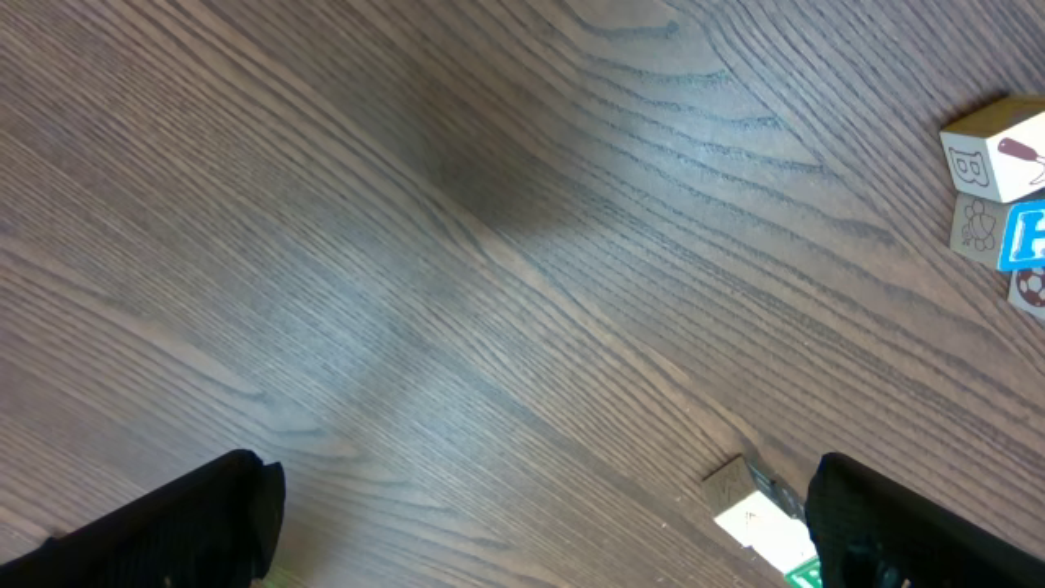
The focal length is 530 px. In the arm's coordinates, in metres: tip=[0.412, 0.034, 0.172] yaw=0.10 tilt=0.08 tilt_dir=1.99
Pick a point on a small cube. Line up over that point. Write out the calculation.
Small cube: at (996, 139)
Going straight down, the gripper lands at: (532, 228)
Offset right in the image ≈ 0.182 m
Offset up in the image ≈ 0.047 m
Image right, in the arm's axes = (cos(yaw), sin(yaw)) = (cos(0.10), sin(0.10)) = (0.995, 0.100)
Image up, in the arm's axes = (-sin(yaw), cos(yaw)) = (-0.100, 0.995)
Move = offset right × image right + offset up × image up = 0.182 × (0.995, 0.100) + 0.047 × (-0.100, 0.995) = (0.176, 0.065) m
Target = tip + move = (0.412, 0.034) + (0.176, 0.065) = (0.588, 0.099) m
Distance to move = √(0.176² + 0.065²) = 0.188 m
Lined up before moving (within 0.02 m)? 0.188 ≥ 0.02, so no
